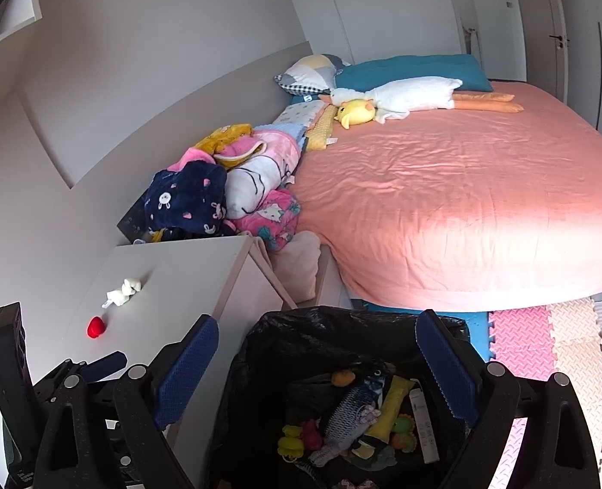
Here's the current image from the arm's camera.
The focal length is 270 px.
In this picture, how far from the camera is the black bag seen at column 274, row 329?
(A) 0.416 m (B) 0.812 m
(A) 0.416 m
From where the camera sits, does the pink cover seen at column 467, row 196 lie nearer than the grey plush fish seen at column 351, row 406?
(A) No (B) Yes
(A) No
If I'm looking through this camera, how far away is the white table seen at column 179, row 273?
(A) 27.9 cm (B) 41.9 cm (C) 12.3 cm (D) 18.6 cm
(B) 41.9 cm
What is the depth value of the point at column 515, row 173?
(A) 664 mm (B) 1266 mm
(A) 664 mm
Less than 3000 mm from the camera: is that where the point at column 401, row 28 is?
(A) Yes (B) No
(A) Yes
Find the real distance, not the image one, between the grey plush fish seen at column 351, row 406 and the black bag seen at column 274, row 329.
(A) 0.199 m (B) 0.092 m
(A) 0.199 m
